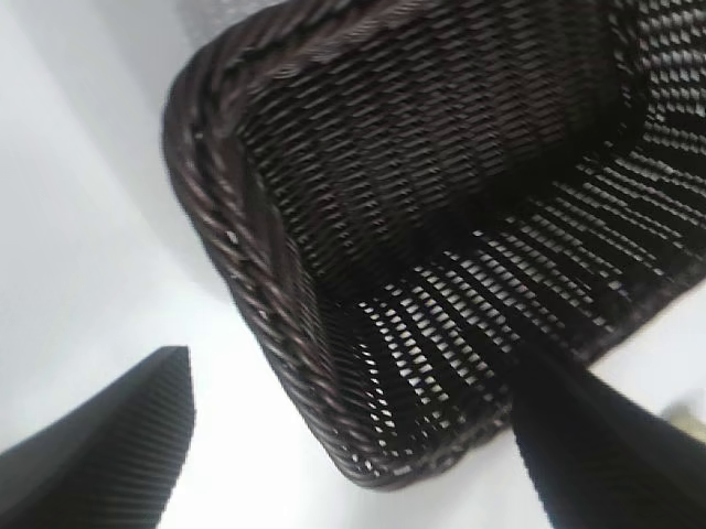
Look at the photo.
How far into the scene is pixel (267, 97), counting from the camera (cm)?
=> 26.3 centimetres
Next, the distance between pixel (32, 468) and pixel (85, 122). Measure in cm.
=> 20.7 centimetres
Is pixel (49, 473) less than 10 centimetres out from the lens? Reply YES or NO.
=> YES
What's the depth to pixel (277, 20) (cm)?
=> 16.6 centimetres
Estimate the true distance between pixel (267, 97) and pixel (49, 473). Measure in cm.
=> 21.5 centimetres
